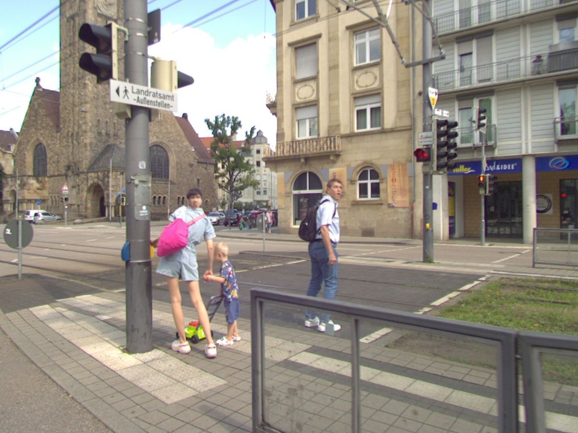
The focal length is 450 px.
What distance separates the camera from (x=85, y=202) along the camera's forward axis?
59.3 metres

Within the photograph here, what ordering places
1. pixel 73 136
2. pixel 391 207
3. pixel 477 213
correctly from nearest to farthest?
1. pixel 391 207
2. pixel 477 213
3. pixel 73 136

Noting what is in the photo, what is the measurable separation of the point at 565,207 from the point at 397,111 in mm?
9516

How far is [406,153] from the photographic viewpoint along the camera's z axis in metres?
23.9

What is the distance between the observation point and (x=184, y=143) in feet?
252

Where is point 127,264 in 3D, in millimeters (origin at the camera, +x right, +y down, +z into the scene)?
(-4311, 1238, 11740)

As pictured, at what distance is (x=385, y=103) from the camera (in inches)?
964

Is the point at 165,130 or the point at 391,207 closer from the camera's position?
the point at 391,207

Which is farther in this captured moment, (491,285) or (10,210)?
(10,210)

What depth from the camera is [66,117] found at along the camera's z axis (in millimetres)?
61970

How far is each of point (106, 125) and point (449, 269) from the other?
200 feet

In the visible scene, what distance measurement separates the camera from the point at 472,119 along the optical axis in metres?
18.7

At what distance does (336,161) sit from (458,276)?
16.9 m

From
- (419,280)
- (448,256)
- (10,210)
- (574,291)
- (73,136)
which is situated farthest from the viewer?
(10,210)

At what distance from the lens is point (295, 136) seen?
27.9 metres

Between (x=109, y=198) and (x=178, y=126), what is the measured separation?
923 inches

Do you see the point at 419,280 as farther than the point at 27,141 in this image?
No

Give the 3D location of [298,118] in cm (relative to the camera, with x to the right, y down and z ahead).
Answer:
(52, -587, 2779)

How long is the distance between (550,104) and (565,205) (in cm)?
602

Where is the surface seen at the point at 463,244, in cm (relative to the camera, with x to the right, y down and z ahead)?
(771, 120, 2127)

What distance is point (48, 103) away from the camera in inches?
2605

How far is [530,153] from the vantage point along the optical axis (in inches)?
840

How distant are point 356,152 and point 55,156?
5438cm
